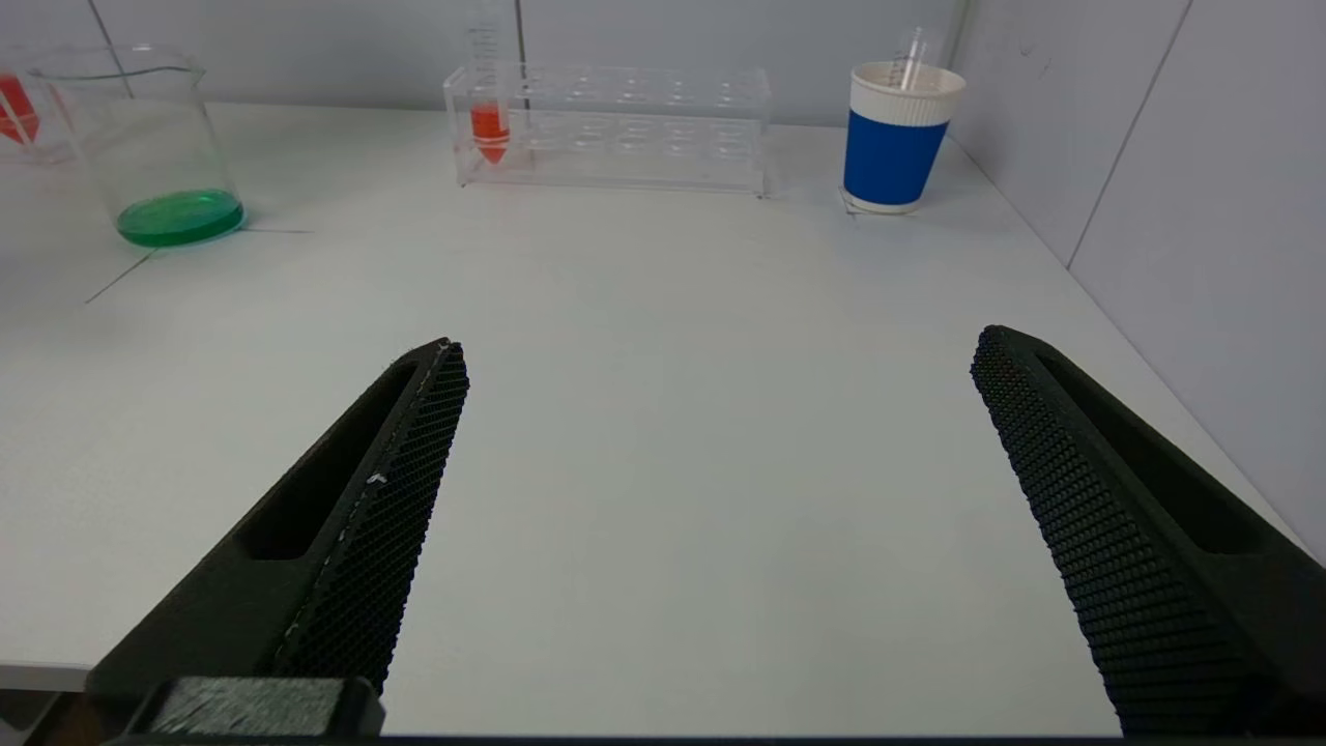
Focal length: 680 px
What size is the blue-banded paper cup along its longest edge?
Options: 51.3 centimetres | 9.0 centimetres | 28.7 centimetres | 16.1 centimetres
9.0 centimetres
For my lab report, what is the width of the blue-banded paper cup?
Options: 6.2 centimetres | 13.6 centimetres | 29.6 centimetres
6.2 centimetres
